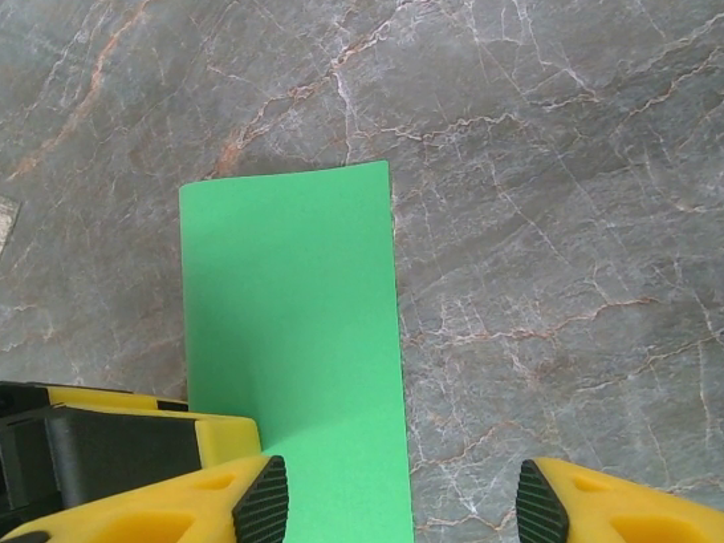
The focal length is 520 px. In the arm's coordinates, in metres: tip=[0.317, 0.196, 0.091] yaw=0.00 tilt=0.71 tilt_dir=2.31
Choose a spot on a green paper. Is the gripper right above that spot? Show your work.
Green paper: at (293, 348)
Going straight down, the gripper lands at: (526, 408)
Offset right in the image ≈ -0.088 m
Offset up in the image ≈ 0.015 m
Image right, in the arm's axes = (cos(yaw), sin(yaw)) = (cos(0.00), sin(0.00)) = (1.000, 0.000)
Image up, in the arm's axes = (-sin(yaw), cos(yaw)) = (0.000, 1.000)
Move = offset right × image right + offset up × image up = -0.088 × (1.000, 0.000) + 0.015 × (0.000, 1.000) = (-0.088, 0.015) m
New position = tip + move = (0.317, 0.196) + (-0.088, 0.015) = (0.229, 0.211) m
Length of the move = √((-0.088)² + 0.015²) = 0.089 m
Lined up (within 0.02 m)? 0.089 ≥ 0.02, so no
